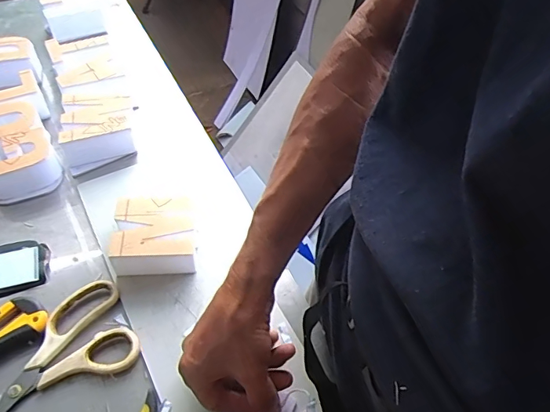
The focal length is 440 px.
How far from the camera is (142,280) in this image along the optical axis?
0.47m

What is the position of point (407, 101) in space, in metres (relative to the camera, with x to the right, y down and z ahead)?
(0.084, -0.066, 0.282)

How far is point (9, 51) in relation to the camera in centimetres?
60.7

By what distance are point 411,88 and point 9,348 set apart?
416mm

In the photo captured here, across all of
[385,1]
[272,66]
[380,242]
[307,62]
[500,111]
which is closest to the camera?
[500,111]

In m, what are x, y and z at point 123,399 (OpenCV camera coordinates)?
(-0.136, 0.174, 0.400)

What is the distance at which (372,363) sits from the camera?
11.03 inches

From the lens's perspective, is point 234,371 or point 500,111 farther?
point 234,371

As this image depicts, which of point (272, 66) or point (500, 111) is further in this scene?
point (272, 66)

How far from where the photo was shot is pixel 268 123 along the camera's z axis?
148.3cm

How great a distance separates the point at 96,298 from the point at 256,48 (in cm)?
131.9

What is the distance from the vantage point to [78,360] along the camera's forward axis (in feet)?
1.34

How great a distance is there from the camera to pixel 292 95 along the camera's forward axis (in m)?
1.46

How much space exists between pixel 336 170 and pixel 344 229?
0.05 meters

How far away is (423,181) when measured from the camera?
10.36 inches

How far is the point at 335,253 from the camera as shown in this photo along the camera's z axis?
382 mm

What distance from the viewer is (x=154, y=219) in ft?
1.51

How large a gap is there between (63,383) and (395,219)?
335mm

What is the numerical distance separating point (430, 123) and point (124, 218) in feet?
1.05

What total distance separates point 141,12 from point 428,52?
2.14 m

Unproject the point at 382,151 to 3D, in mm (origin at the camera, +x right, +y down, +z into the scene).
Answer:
(71, -36, 292)

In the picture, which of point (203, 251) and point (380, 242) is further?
point (203, 251)

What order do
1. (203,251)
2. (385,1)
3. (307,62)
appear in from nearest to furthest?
(385,1)
(203,251)
(307,62)
